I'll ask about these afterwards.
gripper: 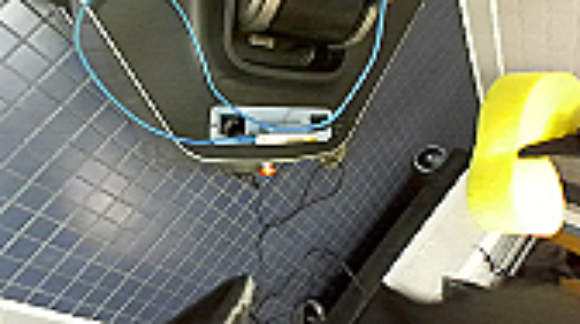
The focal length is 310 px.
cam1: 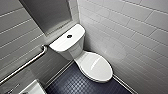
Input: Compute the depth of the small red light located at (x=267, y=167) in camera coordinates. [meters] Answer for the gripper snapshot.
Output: 0.491
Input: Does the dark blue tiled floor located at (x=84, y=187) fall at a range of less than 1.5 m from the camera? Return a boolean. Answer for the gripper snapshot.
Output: True
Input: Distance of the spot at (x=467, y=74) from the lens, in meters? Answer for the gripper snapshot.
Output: 1.377
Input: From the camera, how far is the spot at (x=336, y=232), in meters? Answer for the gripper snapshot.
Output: 1.222
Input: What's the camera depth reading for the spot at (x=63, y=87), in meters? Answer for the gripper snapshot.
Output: 0.569
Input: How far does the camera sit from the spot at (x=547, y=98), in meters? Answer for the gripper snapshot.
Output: 0.397
